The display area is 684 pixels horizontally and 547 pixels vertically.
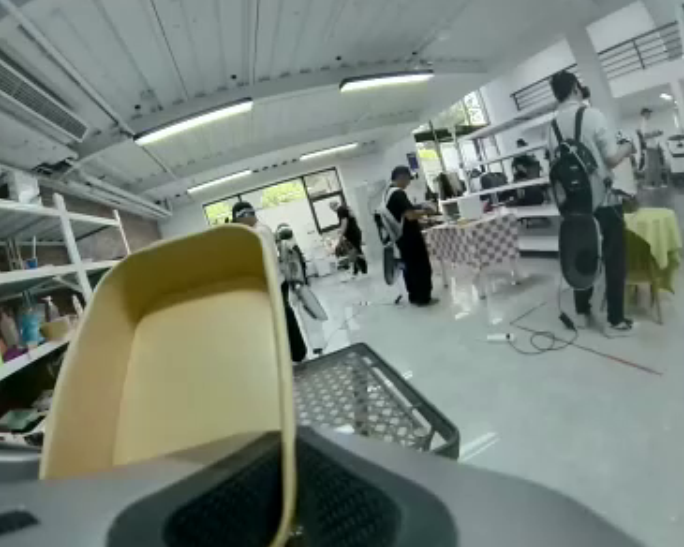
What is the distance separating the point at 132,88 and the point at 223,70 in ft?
2.91

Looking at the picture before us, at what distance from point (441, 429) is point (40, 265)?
3025 mm

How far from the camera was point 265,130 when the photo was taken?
401.6cm

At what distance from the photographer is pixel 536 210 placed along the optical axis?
341.1cm

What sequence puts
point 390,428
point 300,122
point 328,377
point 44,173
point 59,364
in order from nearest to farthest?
1. point 390,428
2. point 328,377
3. point 59,364
4. point 44,173
5. point 300,122

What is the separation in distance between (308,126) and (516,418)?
472.8 centimetres

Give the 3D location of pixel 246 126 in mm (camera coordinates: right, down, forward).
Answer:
(-1293, -2128, 3625)

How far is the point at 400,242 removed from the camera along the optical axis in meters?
2.86

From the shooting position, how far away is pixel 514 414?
1.28 m

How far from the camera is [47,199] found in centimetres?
191.5

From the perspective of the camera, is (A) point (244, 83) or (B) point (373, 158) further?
(B) point (373, 158)

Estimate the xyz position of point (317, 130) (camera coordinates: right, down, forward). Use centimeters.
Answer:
(-36.2, -251.2, 466.8)

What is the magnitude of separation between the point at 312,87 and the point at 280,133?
5.486 ft

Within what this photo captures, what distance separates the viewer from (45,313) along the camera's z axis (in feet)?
3.72

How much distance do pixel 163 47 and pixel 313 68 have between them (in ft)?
5.48

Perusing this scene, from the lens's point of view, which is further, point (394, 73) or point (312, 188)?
point (312, 188)

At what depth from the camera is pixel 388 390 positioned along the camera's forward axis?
76.5 cm

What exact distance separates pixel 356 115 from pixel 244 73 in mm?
2575

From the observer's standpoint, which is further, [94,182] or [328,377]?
[94,182]

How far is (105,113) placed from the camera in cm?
192.8

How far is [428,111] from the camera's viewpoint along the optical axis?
498.4cm

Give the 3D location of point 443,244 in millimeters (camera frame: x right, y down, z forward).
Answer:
(1163, -334, 3240)

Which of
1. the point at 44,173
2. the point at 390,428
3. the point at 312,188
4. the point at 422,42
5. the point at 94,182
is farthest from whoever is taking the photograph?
the point at 312,188
